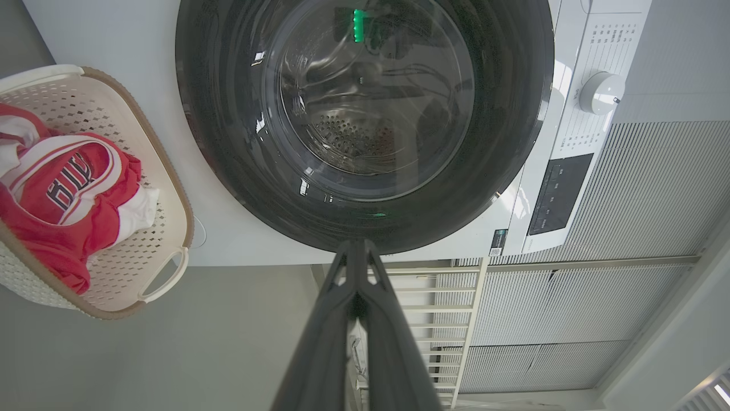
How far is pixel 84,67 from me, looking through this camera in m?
I'd estimate 0.370 meters.
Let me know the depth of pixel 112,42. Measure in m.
Maybe 0.379 meters.
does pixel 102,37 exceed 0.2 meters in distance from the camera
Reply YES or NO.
YES
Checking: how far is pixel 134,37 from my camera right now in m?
About 0.375 meters.
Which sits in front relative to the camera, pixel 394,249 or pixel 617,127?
The nearer one is pixel 394,249.
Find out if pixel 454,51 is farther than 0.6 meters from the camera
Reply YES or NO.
NO
